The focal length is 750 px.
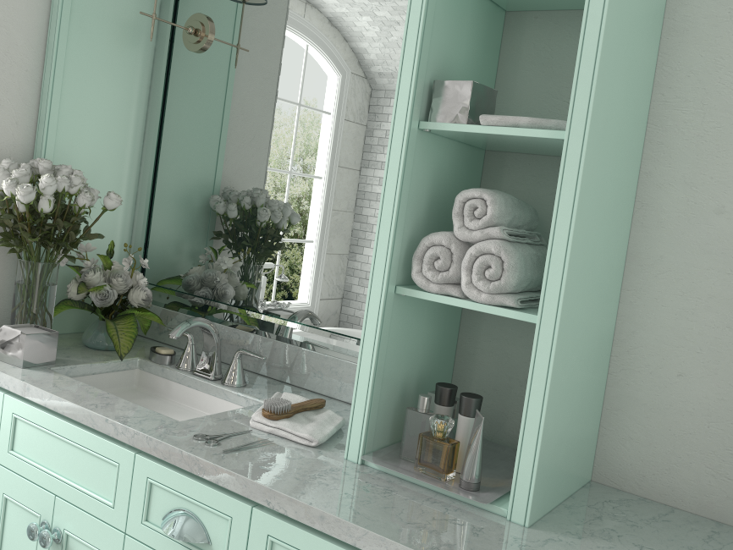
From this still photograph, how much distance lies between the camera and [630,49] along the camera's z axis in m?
1.70

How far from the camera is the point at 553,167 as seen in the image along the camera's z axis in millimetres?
2060

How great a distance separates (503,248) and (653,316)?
19.3 inches

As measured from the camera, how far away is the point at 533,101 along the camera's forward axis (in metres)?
2.09

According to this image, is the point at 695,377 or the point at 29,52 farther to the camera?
the point at 29,52

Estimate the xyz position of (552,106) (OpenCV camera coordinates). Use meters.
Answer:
(0.52, -0.47, 2.06)

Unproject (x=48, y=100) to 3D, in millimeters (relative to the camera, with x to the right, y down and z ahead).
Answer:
(-1116, -615, 2636)

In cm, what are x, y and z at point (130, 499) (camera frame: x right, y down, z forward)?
(-60, 57, 195)

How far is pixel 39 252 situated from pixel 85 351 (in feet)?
1.23

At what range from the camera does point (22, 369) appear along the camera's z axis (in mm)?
2325

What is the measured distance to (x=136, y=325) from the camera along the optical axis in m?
2.60

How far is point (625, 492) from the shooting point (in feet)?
6.42

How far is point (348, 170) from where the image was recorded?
8.03 feet

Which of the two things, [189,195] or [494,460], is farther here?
[189,195]

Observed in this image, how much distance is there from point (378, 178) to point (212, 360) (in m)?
0.82

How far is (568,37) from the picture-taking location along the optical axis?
6.66ft

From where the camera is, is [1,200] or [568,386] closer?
[568,386]

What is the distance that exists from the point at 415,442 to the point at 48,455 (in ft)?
10.2

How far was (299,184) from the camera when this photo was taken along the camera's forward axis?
256 cm

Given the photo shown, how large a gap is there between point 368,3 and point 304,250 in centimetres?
84

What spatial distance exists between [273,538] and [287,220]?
119cm

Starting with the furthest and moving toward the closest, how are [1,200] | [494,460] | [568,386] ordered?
1. [1,200]
2. [494,460]
3. [568,386]

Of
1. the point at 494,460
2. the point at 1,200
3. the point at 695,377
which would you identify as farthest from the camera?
the point at 1,200
